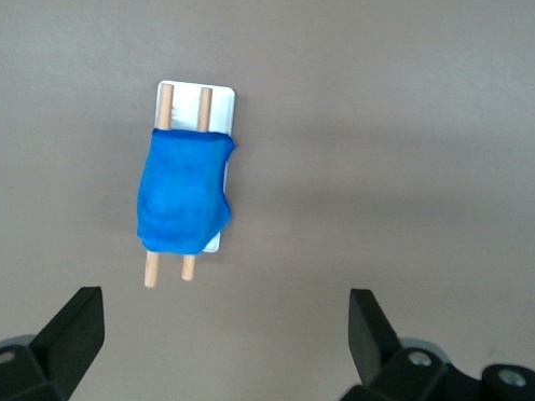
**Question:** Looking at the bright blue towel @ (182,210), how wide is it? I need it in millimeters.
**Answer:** The bright blue towel @ (182,210) has a width of 106 millimeters.

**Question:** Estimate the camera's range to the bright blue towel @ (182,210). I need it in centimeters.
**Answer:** The camera is separated from the bright blue towel @ (182,210) by 49.3 centimeters.

